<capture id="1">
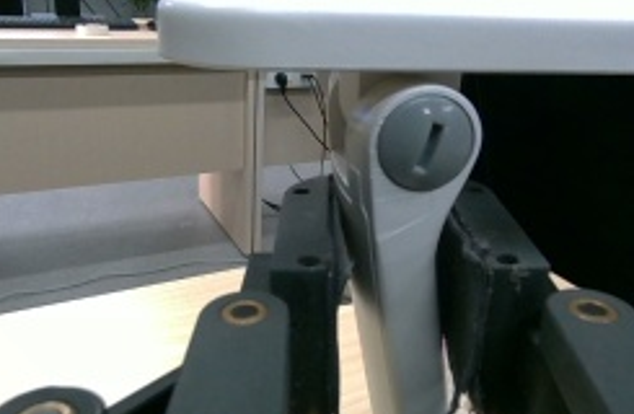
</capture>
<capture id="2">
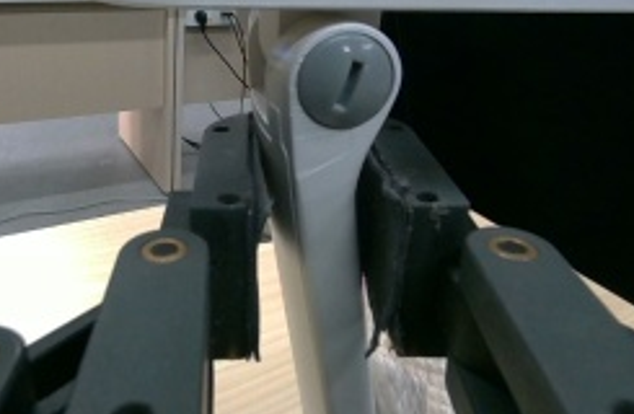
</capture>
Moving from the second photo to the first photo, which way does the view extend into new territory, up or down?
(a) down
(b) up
(b)
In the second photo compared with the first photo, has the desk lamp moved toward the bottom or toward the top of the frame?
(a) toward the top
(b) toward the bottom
(a)
